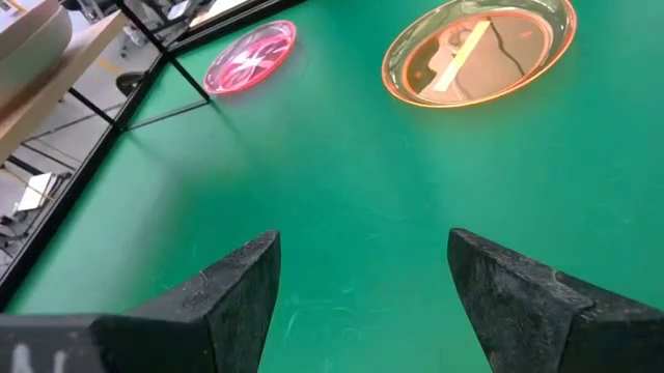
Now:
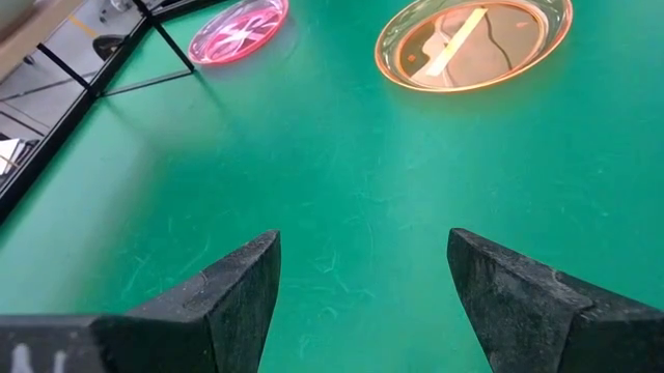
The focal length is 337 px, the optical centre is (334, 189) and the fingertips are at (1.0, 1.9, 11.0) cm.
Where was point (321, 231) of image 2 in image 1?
[339, 252]
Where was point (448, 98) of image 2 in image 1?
[459, 113]
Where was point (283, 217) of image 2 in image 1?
[302, 239]
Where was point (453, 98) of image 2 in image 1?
[464, 112]
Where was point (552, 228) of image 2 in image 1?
[573, 238]
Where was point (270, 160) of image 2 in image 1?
[286, 182]
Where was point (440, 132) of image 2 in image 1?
[453, 146]
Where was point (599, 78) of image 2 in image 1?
[609, 82]
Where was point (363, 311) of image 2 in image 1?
[382, 330]
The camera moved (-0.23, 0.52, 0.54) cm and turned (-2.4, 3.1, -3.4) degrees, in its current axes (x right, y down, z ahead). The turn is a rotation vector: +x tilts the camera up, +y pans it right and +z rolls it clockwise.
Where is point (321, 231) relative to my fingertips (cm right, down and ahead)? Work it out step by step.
Same point in image 1: (339, 252)
Lens distortion: small
Corrected for the turn = (339, 252) rotated by (2.4, -3.1, 3.4) degrees = (317, 237)
Parallax in y = 237 - 231 = 6 px, too small to triangulate
Depth by eye ≈ 24.7 cm
Right of the camera = (x - centre x) * depth / focal length = (321 - 334) * 24.7 / 337 = -1.0 cm
Down from the camera = (y - centre y) * depth / focal length = (231 - 189) * 24.7 / 337 = 3.1 cm
From the fingertips = (right, down, depth) - fingertips = (-1.0, 3.1, 24.7) - (1.0, 1.9, 11.0) = (-2.0, 1.2, 13.7) cm
Between the fingers? no
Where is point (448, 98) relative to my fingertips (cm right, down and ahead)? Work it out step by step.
Same point in image 1: (459, 113)
Lens distortion: small
Corrected for the turn = (459, 113) rotated by (2.4, -3.1, 3.4) degrees = (444, 107)
Parallax in y = 107 - 98 = 9 px, too small to triangulate
Depth by eye ≈ 27.9 cm
Right of the camera = (x - centre x) * depth / focal length = (448 - 334) * 27.9 / 337 = 9.4 cm
Down from the camera = (y - centre y) * depth / focal length = (98 - 189) * 27.9 / 337 = -7.5 cm
From the fingertips = (right, down, depth) - fingertips = (9.4, -7.5, 27.9) - (1.0, 1.9, 11.0) = (8.4, -9.4, 16.9) cm
Between the fingers? no
